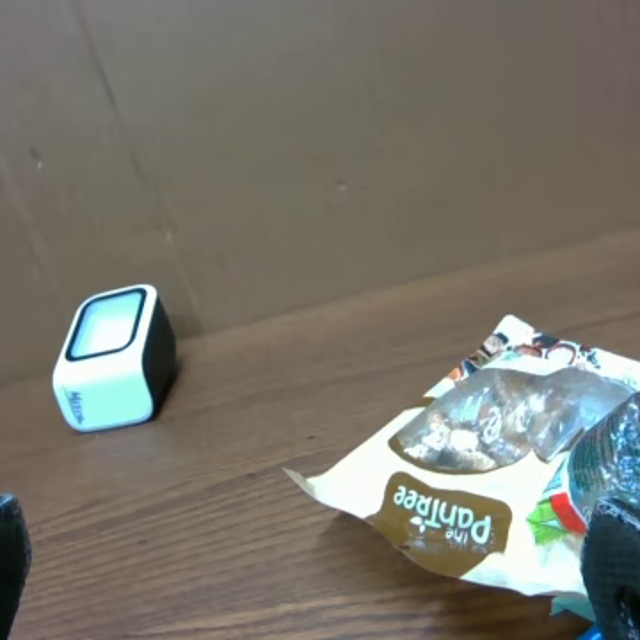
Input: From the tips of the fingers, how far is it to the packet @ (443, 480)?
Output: 9.0 in
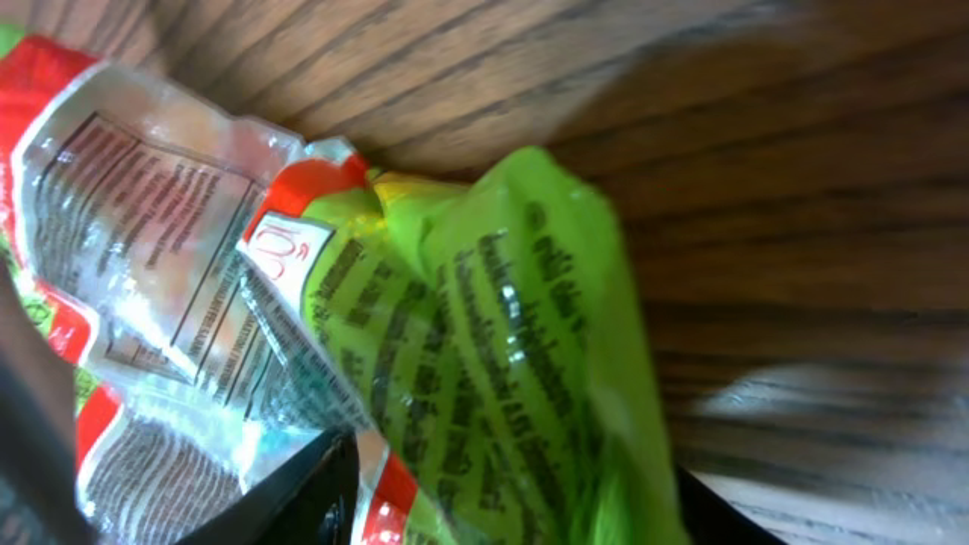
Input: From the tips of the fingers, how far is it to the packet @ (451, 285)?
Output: 1.5 in
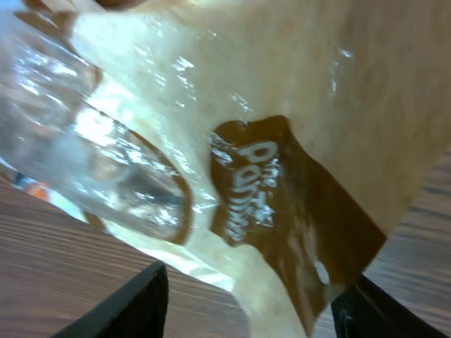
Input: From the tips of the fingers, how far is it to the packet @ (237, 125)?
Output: 2.5 in
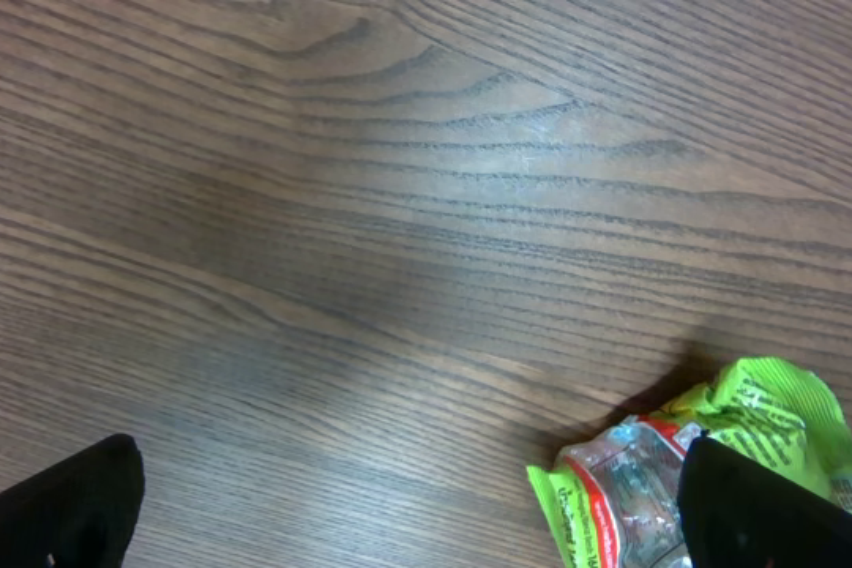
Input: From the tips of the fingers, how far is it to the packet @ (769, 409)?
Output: 7.7 in
